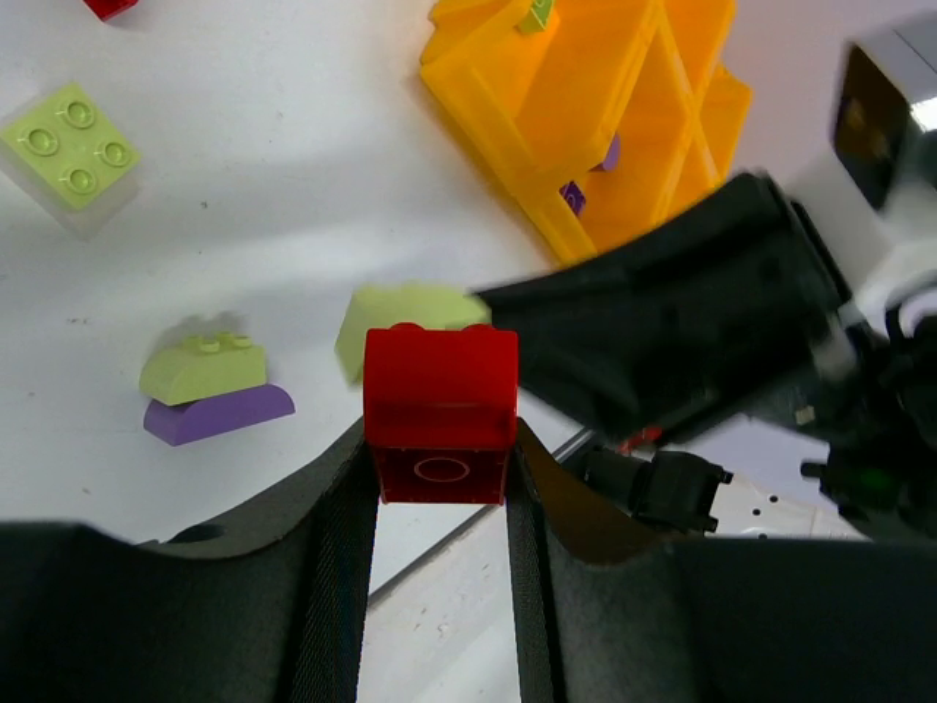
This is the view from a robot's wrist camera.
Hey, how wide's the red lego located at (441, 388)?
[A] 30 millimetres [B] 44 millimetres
A

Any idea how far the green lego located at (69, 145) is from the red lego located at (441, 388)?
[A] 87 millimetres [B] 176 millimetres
B

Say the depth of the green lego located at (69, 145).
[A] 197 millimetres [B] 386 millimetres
A

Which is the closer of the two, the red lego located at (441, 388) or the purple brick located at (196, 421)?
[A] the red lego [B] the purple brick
A

